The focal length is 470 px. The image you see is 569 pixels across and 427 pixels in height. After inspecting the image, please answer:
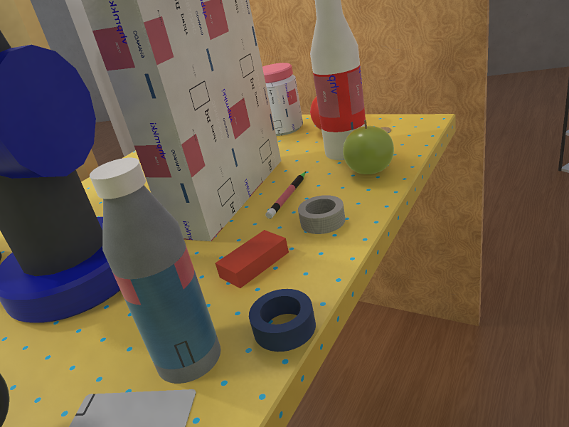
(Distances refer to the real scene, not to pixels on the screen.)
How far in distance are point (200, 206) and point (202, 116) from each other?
0.093m

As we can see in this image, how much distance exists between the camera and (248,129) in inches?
22.51

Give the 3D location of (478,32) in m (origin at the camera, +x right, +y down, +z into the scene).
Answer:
(0.333, -0.311, 0.806)

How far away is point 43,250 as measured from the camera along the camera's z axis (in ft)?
1.400

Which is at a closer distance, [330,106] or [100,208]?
[330,106]

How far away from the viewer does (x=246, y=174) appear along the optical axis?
57.1 cm

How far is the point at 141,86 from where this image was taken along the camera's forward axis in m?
0.433

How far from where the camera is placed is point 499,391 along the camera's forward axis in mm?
967

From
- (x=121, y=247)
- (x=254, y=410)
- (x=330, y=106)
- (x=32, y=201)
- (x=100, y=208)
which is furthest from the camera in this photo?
(x=100, y=208)

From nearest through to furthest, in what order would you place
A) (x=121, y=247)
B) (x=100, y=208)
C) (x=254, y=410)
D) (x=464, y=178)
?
(x=121, y=247) → (x=254, y=410) → (x=100, y=208) → (x=464, y=178)

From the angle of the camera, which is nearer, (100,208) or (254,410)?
(254,410)

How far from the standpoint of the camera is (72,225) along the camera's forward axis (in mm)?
435

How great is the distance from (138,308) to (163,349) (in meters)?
0.037

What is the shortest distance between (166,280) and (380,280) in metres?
0.969

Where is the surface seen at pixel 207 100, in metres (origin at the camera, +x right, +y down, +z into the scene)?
(-0.080, -0.117, 0.489)

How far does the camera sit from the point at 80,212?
443mm

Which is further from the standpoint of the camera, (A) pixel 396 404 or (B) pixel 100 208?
(A) pixel 396 404

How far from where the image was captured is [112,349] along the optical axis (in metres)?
0.386

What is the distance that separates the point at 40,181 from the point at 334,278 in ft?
0.881

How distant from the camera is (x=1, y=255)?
56.9 cm

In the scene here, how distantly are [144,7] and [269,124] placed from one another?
25.4 cm

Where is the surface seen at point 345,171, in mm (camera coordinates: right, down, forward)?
(77, -53, 596)

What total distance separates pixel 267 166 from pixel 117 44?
0.836ft
